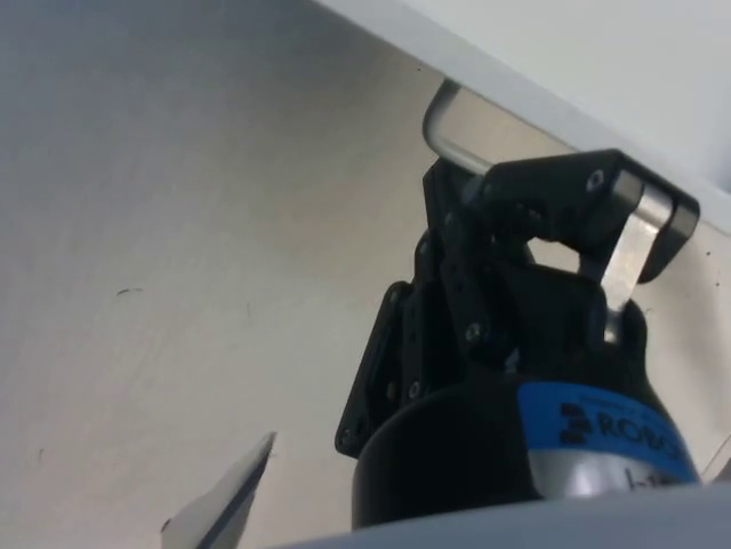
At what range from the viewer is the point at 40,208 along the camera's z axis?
0.431 meters

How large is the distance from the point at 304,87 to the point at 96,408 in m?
0.261

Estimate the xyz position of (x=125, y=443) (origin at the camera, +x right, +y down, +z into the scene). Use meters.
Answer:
(-0.172, 0.111, 0.497)

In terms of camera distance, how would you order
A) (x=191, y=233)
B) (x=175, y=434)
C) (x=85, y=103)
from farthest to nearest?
1. (x=175, y=434)
2. (x=191, y=233)
3. (x=85, y=103)

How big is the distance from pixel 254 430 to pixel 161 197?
0.620 feet

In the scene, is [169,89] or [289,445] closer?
[169,89]

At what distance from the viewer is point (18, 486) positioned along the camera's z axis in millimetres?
482

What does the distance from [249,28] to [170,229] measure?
0.451 ft

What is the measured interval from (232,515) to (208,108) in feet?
1.005

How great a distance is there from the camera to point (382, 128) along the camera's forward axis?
18.99 inches

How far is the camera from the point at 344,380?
1.765 ft

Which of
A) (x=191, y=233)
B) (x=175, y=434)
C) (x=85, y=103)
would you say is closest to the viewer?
(x=85, y=103)

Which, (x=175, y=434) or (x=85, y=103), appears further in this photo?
(x=175, y=434)

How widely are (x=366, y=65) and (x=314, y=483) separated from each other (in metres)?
0.322

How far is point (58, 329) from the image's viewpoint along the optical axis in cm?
45.8

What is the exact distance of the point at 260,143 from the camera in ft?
1.510

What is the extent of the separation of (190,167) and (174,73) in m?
0.058

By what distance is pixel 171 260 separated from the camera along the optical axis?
1.532ft

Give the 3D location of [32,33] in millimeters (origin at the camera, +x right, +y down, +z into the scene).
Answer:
(-191, -144, 399)

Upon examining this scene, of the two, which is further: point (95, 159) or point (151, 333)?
point (151, 333)

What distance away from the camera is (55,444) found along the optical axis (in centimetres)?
48.1

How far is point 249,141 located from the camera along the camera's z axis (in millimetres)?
458

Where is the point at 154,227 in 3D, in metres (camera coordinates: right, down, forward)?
(-0.140, -0.039, 0.457)
